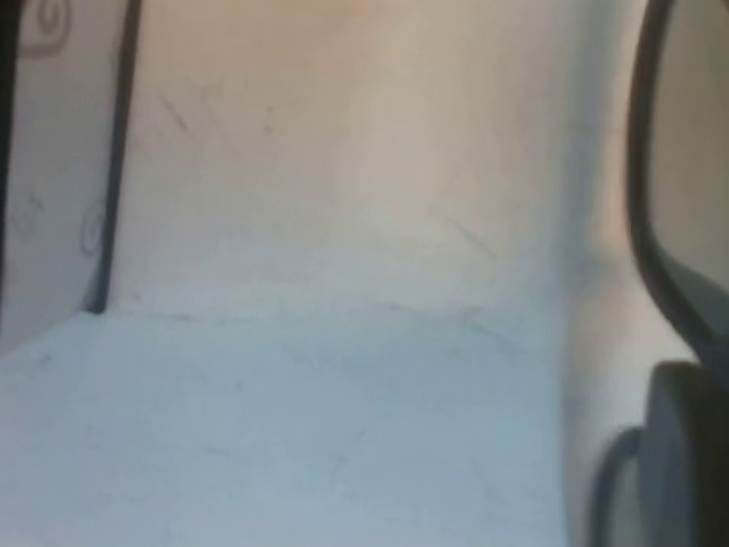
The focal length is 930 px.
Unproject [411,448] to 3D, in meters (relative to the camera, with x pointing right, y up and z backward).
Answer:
(0.008, -0.031, -0.166)

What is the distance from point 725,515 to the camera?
0.260ft

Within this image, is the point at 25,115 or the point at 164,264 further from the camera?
the point at 164,264

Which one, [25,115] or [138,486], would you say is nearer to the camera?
[25,115]

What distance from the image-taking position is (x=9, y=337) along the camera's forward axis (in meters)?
0.144

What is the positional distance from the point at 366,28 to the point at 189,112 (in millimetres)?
34

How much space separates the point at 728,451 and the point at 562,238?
0.066 metres

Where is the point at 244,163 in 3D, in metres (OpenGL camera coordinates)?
(-0.021, 0.019, -0.161)

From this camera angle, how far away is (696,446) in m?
0.092

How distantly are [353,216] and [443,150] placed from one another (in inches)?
0.76

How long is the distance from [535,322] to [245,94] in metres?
0.062

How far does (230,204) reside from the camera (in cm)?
16.3

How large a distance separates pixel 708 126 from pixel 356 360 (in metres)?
0.070

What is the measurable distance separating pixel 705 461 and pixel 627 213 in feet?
0.224

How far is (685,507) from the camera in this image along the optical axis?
8.3 cm

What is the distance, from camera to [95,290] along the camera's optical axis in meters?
0.171

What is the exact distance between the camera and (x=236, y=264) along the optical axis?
0.165 metres

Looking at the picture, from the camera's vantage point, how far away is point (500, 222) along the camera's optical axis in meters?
0.154

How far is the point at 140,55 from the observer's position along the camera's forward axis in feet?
0.528

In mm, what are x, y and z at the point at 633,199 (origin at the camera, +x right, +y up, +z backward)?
(43, 12, -149)

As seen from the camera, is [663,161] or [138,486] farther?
[138,486]
